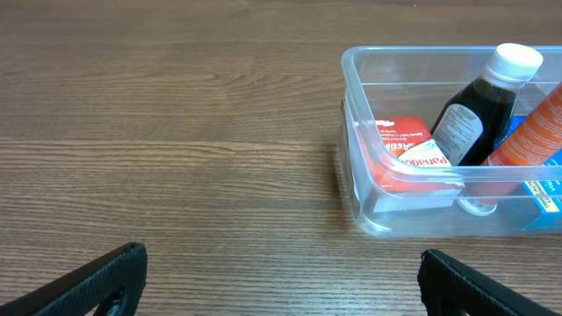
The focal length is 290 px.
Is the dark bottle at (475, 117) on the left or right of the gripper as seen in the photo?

Right for the dark bottle at (475, 117).

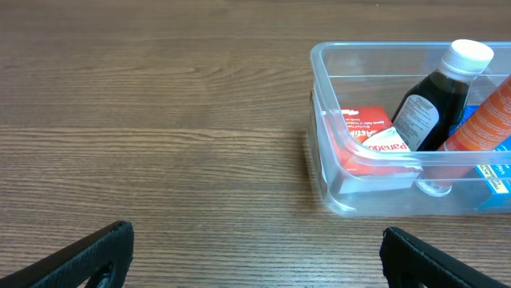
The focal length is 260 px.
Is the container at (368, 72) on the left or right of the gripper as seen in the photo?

Right for the container at (368, 72).

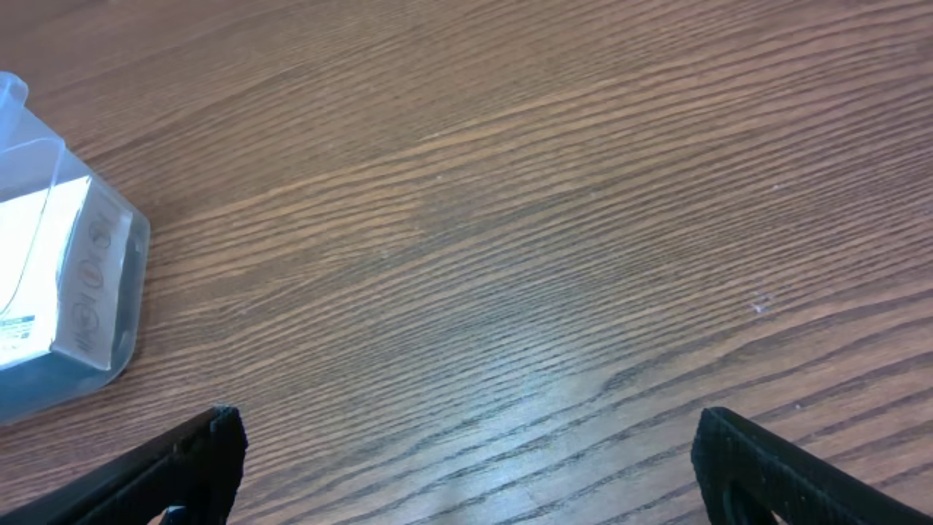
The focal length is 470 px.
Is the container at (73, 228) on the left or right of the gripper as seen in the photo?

Left for the container at (73, 228).

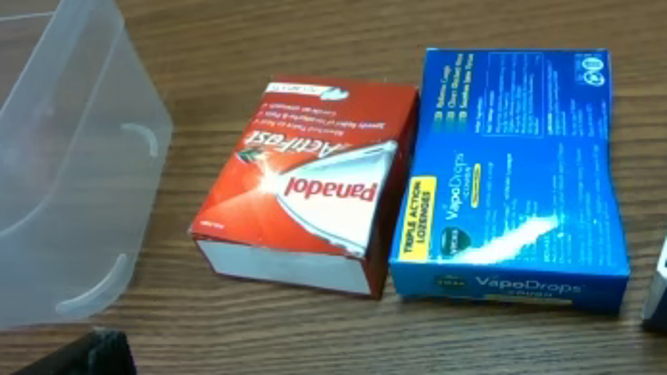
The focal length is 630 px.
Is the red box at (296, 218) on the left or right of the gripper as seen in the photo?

Left for the red box at (296, 218).

